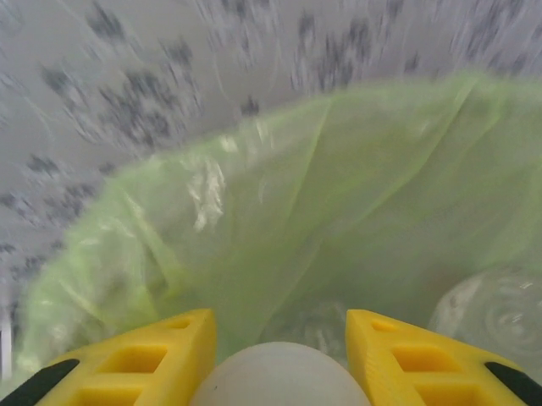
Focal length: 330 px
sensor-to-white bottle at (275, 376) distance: 71 mm
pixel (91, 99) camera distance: 153 mm
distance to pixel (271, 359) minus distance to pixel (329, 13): -89 mm
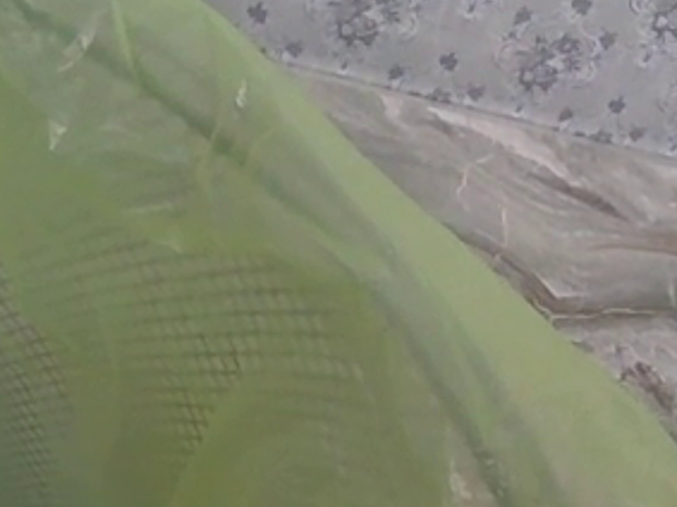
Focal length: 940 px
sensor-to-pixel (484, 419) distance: 108 mm
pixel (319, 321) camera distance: 124 mm
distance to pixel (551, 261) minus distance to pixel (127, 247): 377 mm
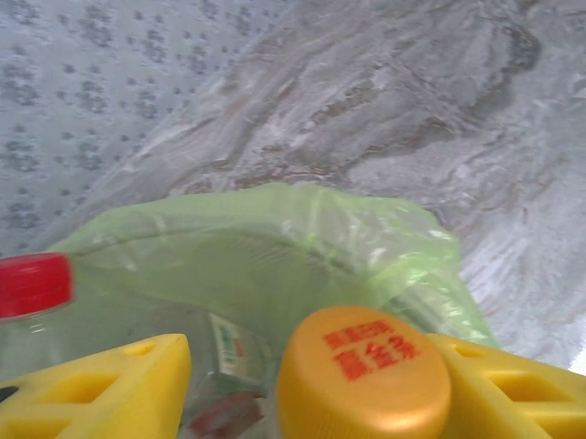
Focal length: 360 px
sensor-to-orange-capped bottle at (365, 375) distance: 65 mm
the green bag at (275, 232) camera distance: 144 mm
